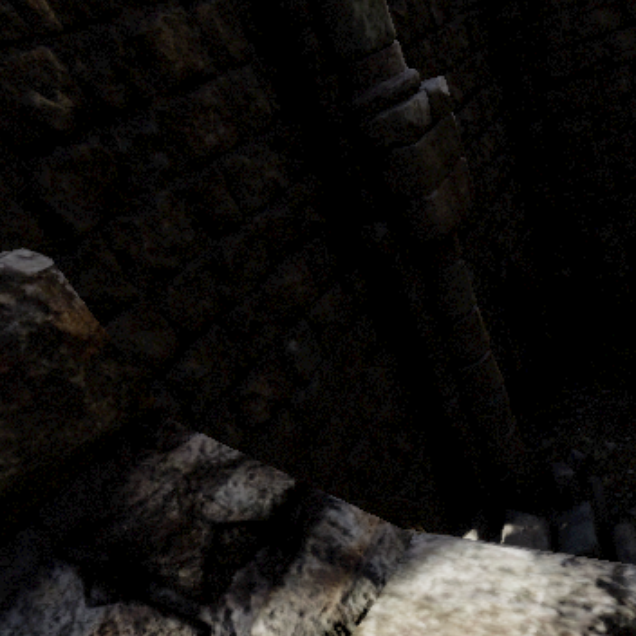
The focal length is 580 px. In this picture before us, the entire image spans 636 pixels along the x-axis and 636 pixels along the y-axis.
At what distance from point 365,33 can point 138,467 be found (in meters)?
4.78

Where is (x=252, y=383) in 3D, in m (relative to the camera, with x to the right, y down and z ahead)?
(-0.49, 0.55, 4.68)

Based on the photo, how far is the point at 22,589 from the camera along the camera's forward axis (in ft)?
4.10

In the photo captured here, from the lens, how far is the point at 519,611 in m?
1.05

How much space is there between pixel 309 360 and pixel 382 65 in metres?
2.67

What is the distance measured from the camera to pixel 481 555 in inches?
47.7

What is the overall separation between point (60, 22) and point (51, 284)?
3011 mm

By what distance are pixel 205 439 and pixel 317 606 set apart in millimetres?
532

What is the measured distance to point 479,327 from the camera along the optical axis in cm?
661

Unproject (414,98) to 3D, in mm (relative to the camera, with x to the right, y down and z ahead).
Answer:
(906, -1913, 5366)

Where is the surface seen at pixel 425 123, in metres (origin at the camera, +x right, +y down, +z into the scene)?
(1.03, -1.74, 5.48)

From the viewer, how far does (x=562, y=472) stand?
24.9 ft

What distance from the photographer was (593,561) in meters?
1.09

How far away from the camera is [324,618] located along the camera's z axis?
119 cm

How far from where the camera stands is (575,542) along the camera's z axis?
20.7 ft

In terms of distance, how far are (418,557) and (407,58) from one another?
6.70m

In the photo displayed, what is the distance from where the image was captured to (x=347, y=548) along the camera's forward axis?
51.7 inches
